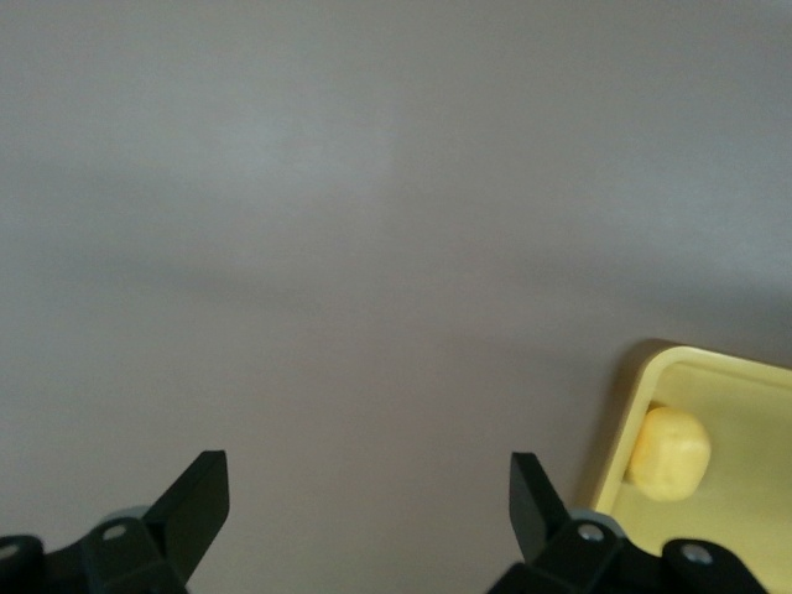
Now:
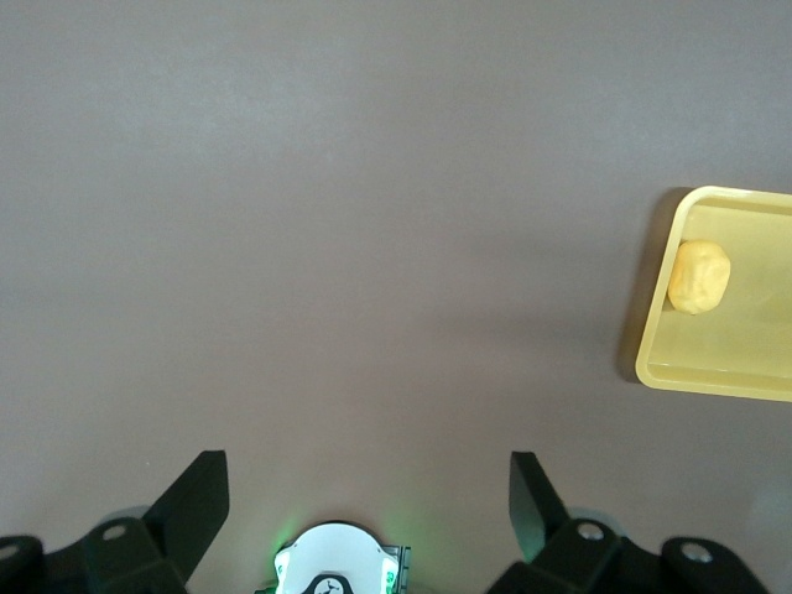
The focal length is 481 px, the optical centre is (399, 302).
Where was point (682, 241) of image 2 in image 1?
[652, 404]
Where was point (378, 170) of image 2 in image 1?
[295, 273]
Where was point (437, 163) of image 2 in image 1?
[362, 275]
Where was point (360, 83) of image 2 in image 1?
[284, 177]
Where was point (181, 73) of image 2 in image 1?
[99, 146]
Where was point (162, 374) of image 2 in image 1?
[53, 456]
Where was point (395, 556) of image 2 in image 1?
out of view
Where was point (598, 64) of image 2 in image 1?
[560, 185]
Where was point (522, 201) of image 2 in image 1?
[459, 330]
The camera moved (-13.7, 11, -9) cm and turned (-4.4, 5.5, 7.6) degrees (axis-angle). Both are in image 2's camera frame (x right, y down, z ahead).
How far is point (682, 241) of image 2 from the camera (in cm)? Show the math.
Same point in image 1: (652, 404)
Lens distortion: small
Without the rotation = (652, 404) rotated by (4.4, -5.5, -7.6) degrees = (602, 333)
Parallax in y = 333 - 241 = 92 px
Pixels from centre = 333 - 302 = 31 px
Depth = (focal length * move down - pixels from centre * move ahead) / parallax = (481 * 11 - 31 * (-9)) / 92 = (5291 - (-279)) / 92 = 5570 / 92 = 60.5 cm
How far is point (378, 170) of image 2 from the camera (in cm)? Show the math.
Same point in image 1: (295, 273)
Lens distortion: small
Without the rotation = (295, 273) rotated by (4.4, -5.5, -7.6) degrees = (239, 252)
Parallax in x = 239 - 378 = -139 px
Pixels from centre = 239 - 399 = -160 px
Depth = (focal length * move right - pixels from centre * move ahead) / parallax = (481 * (-13.7) - (-160) * (-9)) / (-139) = (-6589.7 - 1440) / (-139) = -8029.7 / (-139) = 57.8 cm
